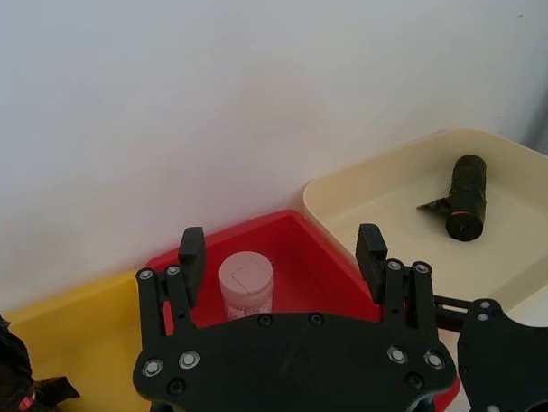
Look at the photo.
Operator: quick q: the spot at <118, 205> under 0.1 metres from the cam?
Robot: No.
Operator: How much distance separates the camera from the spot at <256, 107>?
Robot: Around 354 millimetres.
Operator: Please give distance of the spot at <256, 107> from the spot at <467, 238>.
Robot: Roughly 341 millimetres.
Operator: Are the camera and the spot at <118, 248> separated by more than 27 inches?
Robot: No.
